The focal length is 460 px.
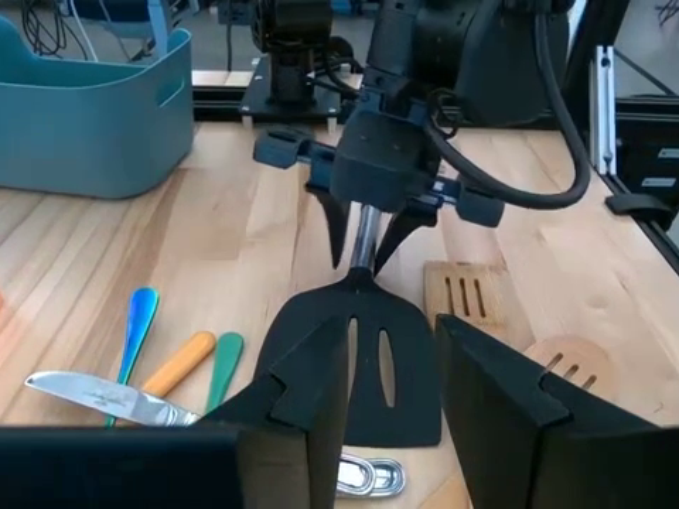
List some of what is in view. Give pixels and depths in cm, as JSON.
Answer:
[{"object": "knife", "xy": [109, 400], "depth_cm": 27.2}, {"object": "blade", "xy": [369, 373], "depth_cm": 29.1}]

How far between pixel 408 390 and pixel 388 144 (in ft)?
0.498

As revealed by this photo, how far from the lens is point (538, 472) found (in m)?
0.059

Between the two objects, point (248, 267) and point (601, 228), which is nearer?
point (248, 267)

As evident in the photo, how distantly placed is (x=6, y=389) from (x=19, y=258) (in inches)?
5.50

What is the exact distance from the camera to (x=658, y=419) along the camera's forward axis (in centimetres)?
28.3

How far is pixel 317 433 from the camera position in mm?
65

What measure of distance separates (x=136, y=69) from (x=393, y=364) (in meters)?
0.449

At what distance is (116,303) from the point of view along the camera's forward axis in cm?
35.2

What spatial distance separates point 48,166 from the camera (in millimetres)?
430

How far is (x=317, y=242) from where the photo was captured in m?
0.414

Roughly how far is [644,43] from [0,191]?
4.718 meters

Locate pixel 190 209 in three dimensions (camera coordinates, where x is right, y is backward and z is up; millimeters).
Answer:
(-144, -447, 43)

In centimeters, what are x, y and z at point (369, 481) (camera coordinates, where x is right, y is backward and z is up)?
(1.7, -25.0, -12.5)

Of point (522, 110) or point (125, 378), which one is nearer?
point (522, 110)

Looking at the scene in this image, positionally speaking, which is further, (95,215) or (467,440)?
(95,215)

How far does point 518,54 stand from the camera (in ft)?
0.742

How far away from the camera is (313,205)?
17.99 inches
